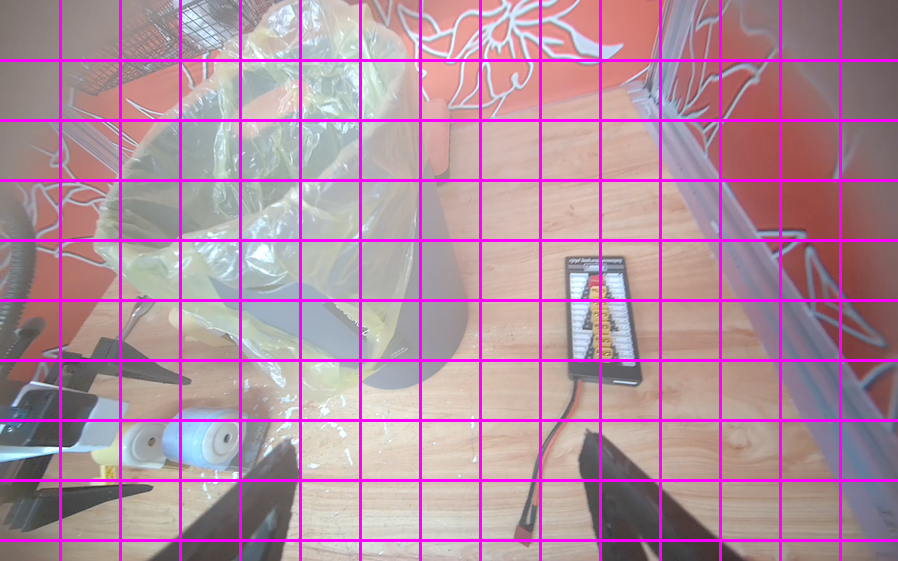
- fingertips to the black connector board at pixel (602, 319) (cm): 30.6
